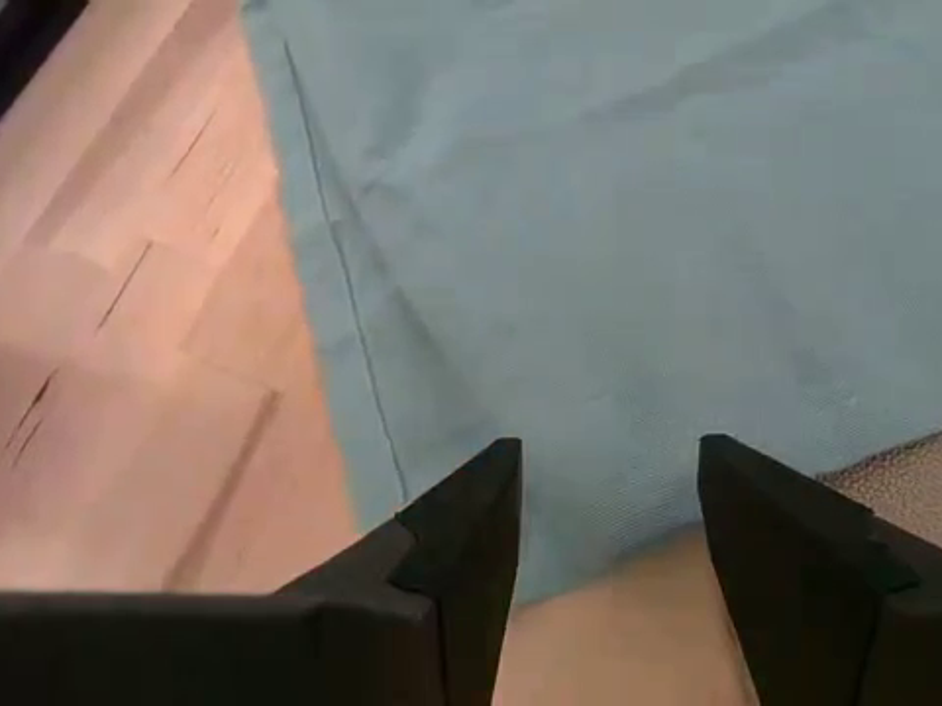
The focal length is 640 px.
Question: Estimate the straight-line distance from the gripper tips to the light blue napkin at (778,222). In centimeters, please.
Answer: Roughly 9.2 cm.

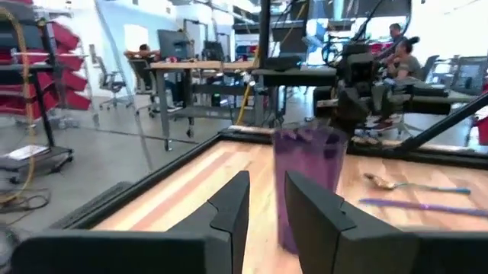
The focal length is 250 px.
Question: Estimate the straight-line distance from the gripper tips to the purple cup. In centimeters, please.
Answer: Roughly 16.8 cm.

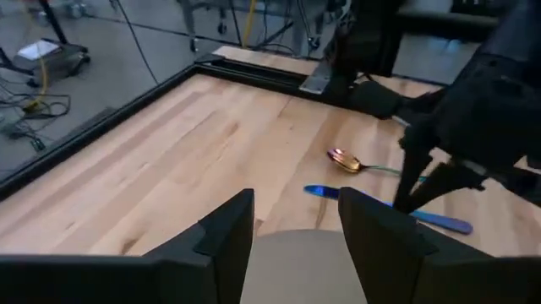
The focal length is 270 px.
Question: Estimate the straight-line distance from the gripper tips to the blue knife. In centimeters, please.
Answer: Roughly 35.4 cm.

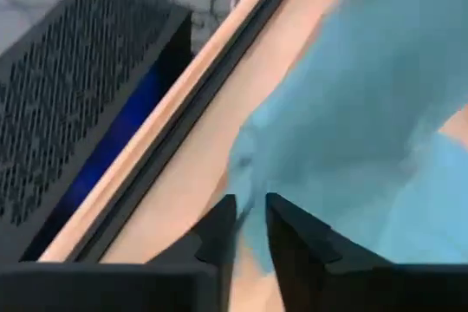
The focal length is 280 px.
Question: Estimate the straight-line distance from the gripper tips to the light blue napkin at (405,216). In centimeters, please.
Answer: Roughly 20.5 cm.

